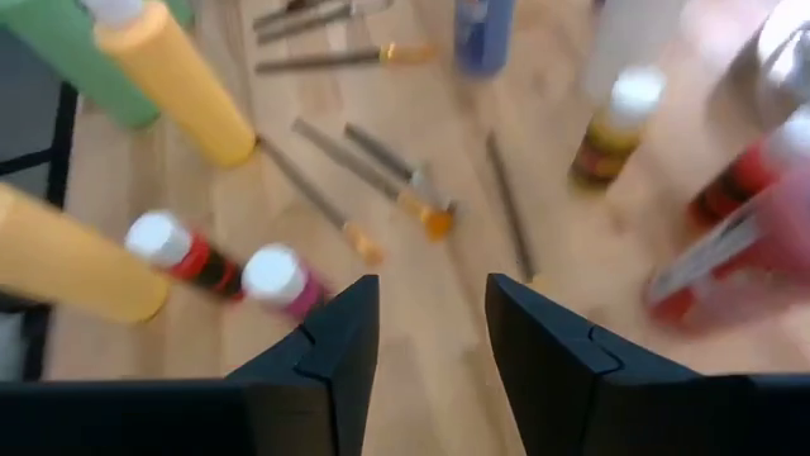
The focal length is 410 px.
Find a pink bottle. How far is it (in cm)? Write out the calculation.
Location: (272, 279)
Opposite edges: (260, 302), (303, 263)
Size in pixels = sqrt((303 - 260)**2 + (302 - 263)**2) = 58 px
Physical size ~ 2.9 cm
Distance from the camera = focal length * physical size / size in pixels = 410 * 2.9 / 58 = 20.5 cm
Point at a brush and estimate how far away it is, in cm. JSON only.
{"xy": [368, 179], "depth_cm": 34.6}
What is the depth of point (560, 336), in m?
0.070
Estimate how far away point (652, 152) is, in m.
0.324
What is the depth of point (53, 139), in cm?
41.3
